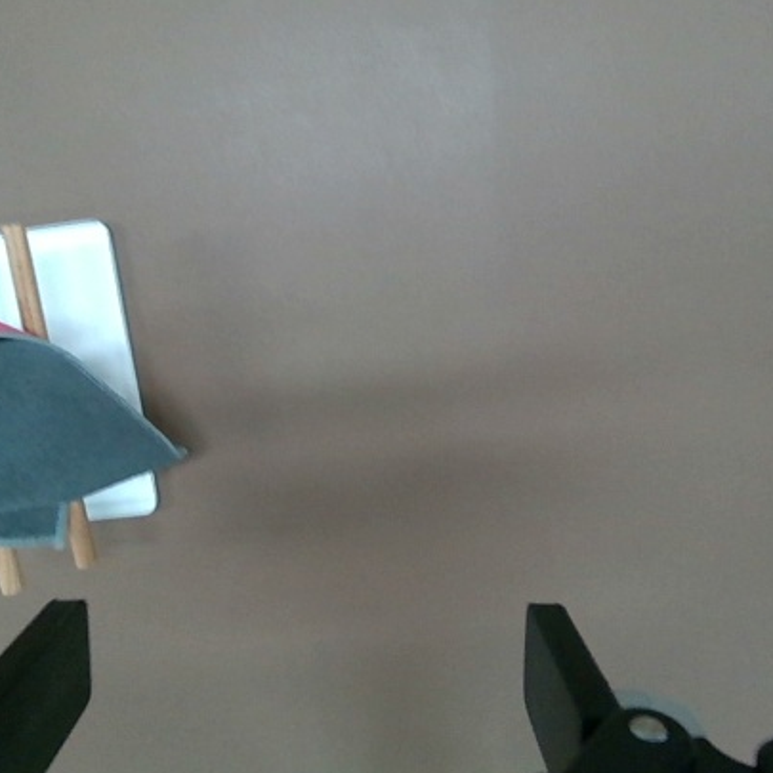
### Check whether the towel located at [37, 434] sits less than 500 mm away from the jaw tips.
Yes.

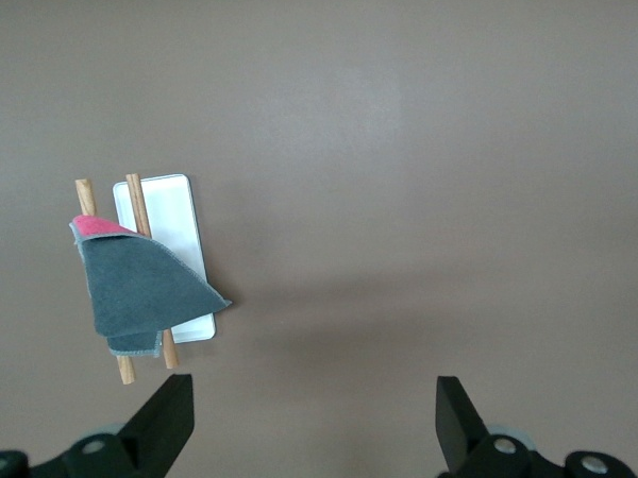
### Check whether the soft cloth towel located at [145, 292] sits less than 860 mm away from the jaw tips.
Yes.

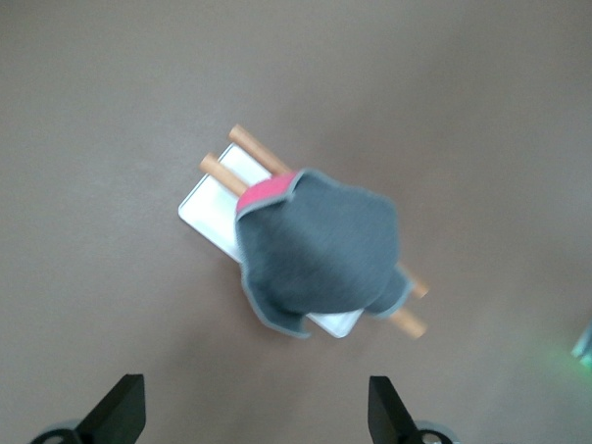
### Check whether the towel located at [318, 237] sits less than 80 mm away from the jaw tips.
No.

